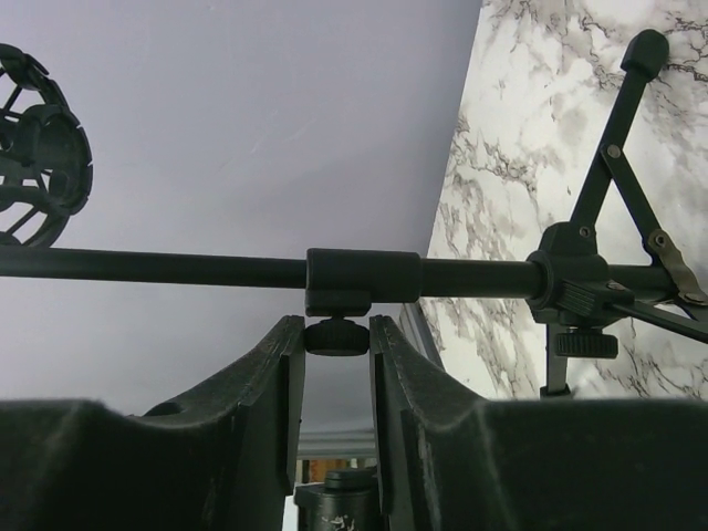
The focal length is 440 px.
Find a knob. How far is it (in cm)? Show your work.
Pixel: (336, 334)
Opposite edges: (336, 318), (336, 356)
Apparent span = 356 - 318 = 38 px
Actual span: about 1.2 cm
Depth = focal length * actual span / apparent span = 440 * 1.2 / 38 = 13.9 cm
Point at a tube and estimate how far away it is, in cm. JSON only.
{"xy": [166, 268], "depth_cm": 14.1}
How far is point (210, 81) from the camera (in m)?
0.45
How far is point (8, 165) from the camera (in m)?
0.18
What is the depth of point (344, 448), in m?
0.72
